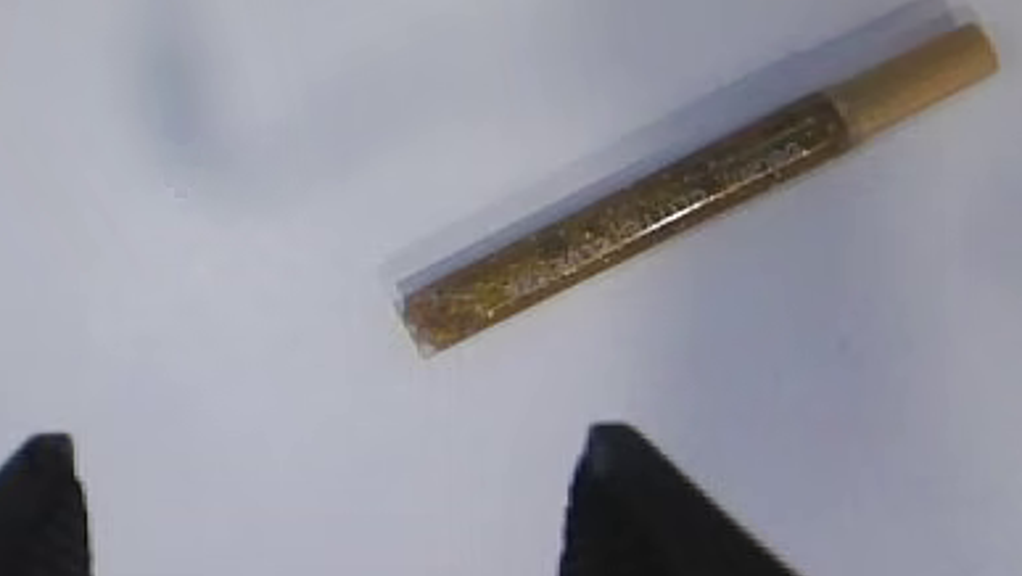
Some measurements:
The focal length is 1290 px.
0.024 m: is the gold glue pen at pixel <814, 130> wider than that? no
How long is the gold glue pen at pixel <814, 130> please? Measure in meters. It's about 0.129 m long.
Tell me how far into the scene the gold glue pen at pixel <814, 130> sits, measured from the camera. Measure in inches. Roughly 10.3 in.
